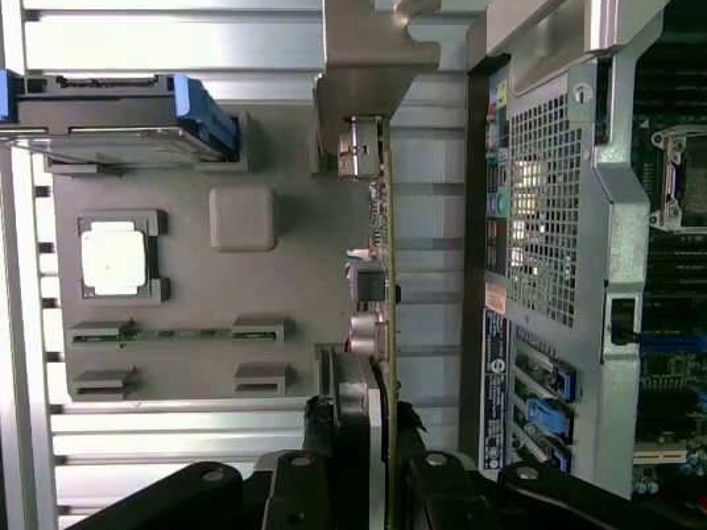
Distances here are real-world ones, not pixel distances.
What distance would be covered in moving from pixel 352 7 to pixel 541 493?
10.6 cm

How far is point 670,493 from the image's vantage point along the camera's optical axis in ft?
1.258

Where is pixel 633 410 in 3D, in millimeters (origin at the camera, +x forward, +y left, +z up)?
(222, -118, -62)

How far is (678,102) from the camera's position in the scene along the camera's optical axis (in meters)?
0.359

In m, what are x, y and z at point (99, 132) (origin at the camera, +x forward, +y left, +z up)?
(0.209, 0.104, 0.055)

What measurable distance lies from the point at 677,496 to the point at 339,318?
277mm

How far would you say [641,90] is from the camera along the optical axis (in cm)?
35.6

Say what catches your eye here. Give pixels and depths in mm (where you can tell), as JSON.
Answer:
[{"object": "case wall", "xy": [549, 205], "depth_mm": 270}, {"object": "gpu", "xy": [380, 245]}]

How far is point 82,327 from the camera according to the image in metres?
0.342

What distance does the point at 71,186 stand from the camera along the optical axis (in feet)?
1.147

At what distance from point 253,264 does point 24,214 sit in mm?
166

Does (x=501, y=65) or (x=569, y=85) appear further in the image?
(x=501, y=65)

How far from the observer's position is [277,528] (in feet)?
0.267

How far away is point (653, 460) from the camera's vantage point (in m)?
0.375

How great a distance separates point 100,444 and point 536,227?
1.115 ft

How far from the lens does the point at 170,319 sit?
1.199 feet

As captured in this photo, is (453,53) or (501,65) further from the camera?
(453,53)

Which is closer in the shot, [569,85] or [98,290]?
[569,85]
